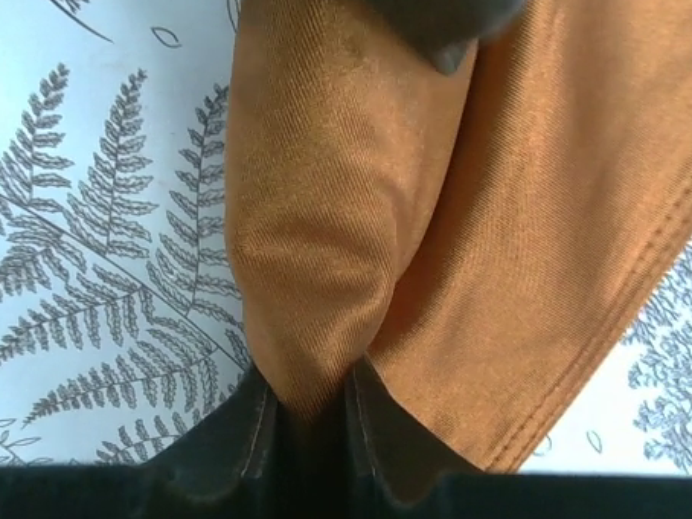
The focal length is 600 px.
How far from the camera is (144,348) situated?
0.151 m

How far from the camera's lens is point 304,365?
0.117 meters

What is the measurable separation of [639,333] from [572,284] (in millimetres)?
25

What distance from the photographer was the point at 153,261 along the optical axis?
5.76 inches

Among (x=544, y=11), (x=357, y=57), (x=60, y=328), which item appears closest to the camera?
(x=357, y=57)

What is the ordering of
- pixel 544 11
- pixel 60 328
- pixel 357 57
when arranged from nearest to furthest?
1. pixel 357 57
2. pixel 544 11
3. pixel 60 328

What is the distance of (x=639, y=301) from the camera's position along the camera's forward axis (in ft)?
0.497

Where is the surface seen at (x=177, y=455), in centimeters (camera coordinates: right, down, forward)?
(-2.3, 2.7, 8.0)

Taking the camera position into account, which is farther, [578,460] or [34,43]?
[578,460]

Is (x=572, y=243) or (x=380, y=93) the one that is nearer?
(x=380, y=93)

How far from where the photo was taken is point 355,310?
0.119m

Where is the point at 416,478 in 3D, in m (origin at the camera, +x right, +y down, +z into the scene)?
(0.004, 0.012, 0.034)

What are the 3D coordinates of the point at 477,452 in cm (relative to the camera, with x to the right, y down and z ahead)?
(3.5, 5.1, 15.8)

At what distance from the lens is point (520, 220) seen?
14.0 centimetres

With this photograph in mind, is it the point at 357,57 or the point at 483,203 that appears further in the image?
the point at 483,203

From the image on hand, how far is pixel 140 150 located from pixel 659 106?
0.392ft

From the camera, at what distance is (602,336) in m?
0.153

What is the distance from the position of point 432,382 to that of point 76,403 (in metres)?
0.093

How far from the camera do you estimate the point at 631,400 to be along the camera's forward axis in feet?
0.524

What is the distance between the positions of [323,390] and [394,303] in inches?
1.24

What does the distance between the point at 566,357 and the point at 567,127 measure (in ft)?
0.189

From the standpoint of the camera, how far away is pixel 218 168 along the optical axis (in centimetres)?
14.2

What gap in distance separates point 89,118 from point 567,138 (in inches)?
4.32
